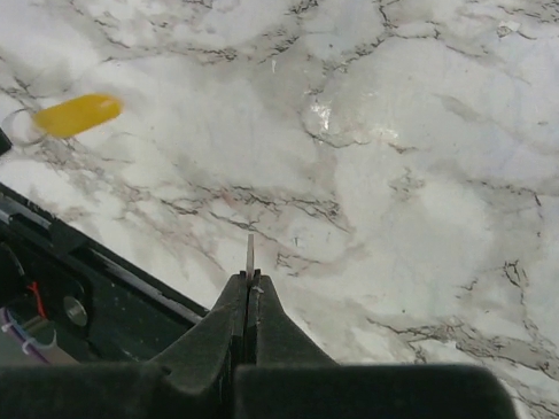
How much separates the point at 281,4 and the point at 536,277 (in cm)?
16.9

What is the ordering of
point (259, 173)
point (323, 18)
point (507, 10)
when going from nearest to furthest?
point (507, 10) < point (323, 18) < point (259, 173)

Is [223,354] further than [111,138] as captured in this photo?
No

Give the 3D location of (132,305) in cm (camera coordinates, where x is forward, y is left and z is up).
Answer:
(36.0, 11.9, -7.8)

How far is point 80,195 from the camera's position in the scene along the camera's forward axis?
34.1 cm

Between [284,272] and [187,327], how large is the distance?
111 mm

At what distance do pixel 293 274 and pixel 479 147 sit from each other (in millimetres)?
124

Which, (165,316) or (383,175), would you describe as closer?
(383,175)

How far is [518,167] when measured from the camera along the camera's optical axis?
18.7 centimetres

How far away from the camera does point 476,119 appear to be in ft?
0.619

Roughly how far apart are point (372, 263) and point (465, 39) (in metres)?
0.113

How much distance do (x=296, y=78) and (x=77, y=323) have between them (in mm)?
310

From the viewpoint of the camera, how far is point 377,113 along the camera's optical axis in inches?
8.20

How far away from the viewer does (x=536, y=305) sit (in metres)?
0.202

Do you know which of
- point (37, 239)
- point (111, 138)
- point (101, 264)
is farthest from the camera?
point (37, 239)

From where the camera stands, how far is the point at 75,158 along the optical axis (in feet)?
1.078

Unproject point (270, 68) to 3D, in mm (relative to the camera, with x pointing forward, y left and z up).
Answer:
(227, 5, 70)

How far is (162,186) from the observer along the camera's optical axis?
293 millimetres

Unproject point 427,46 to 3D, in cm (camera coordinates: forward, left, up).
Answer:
(18.8, -6.1, 6.7)

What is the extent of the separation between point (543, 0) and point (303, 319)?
0.196 m

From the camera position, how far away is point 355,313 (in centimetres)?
25.3

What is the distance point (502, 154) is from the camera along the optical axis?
18.8 centimetres

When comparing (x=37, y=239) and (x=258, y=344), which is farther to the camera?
(x=37, y=239)
